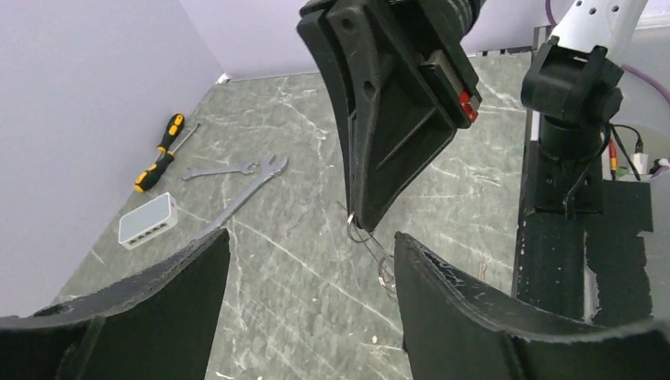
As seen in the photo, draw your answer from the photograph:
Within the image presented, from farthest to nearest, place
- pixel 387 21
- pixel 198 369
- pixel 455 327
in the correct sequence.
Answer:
1. pixel 387 21
2. pixel 198 369
3. pixel 455 327

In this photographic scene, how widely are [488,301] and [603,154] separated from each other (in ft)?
1.666

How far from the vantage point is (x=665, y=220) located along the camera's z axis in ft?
1.359

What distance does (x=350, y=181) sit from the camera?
0.231 meters

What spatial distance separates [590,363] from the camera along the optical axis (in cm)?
4.5

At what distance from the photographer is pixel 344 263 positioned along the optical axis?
51.7cm

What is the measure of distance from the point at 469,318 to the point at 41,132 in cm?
77.3

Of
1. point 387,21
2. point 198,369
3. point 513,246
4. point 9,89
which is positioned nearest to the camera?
point 198,369

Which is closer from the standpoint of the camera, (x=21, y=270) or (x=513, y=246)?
(x=513, y=246)

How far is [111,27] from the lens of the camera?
0.738m

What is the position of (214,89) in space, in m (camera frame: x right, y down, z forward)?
(-0.290, -0.241, 0.949)

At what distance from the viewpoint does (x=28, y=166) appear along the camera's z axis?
0.625 meters

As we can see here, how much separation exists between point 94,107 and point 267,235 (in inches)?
16.77

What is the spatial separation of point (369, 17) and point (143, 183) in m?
0.695

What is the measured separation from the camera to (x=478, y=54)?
0.718 meters

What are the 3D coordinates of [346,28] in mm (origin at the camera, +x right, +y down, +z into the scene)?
(5, -79, 193)

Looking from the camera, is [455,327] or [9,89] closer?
[455,327]

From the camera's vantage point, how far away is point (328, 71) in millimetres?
221

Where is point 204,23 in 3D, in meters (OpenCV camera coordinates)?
(-0.299, -0.381, 0.901)

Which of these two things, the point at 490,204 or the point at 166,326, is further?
the point at 490,204

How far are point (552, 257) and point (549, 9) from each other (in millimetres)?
446

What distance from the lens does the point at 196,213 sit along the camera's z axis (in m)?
0.683

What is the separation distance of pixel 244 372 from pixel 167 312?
42.6 centimetres
